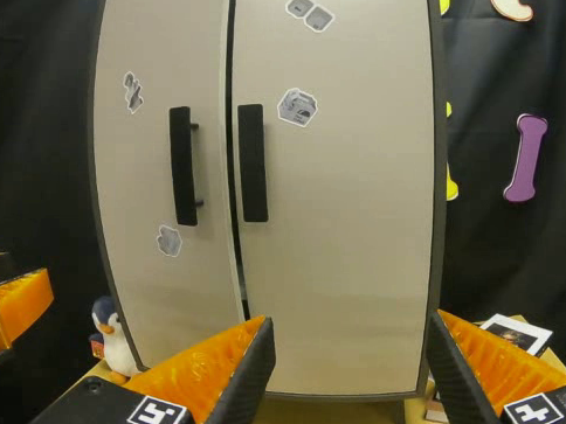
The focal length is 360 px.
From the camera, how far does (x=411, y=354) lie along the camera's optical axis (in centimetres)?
45.4

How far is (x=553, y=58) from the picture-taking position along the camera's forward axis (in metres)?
0.748

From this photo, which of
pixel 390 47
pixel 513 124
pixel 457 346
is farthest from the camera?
pixel 513 124

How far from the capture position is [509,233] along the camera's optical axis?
90.9 cm

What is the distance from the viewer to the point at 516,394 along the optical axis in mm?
73

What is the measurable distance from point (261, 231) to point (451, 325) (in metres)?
0.343

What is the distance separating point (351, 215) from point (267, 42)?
0.271m

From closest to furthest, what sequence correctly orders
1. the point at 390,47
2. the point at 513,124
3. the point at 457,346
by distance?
the point at 457,346 → the point at 390,47 → the point at 513,124

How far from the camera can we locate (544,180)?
852mm

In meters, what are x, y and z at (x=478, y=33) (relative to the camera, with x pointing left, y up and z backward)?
(-0.550, 0.601, -0.785)

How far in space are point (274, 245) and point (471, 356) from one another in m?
0.362

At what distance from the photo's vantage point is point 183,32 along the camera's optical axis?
1.386 feet

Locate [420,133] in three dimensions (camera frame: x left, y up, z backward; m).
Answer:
(-0.161, 0.106, -0.389)

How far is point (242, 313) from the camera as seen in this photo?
493mm

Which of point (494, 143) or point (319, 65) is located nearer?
point (319, 65)

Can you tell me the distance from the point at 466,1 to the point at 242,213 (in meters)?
0.975

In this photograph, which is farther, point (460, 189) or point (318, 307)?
point (460, 189)

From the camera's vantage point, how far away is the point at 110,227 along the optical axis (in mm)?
517

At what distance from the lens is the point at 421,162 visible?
0.397 meters

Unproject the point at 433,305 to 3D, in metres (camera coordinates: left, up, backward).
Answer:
(-0.198, -0.147, -0.433)

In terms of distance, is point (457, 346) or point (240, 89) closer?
point (457, 346)

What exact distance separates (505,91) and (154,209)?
37.99 inches

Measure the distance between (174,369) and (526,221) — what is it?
1102 millimetres
